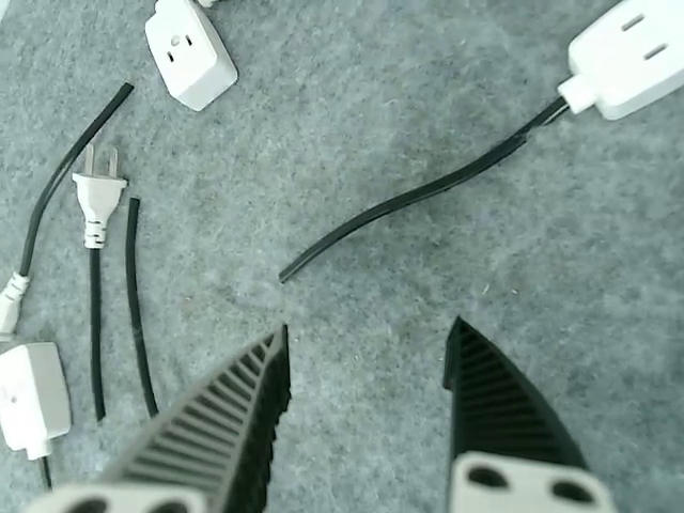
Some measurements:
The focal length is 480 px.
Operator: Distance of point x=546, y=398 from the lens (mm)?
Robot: 166 mm.
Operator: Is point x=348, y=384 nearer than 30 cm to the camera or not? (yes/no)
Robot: Yes.
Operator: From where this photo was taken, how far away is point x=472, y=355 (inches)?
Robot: 4.2 in.
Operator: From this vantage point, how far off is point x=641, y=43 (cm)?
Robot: 14.9 cm.
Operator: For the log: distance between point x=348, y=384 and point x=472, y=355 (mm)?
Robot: 96 mm.
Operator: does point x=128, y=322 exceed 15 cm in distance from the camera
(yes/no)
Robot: Yes.
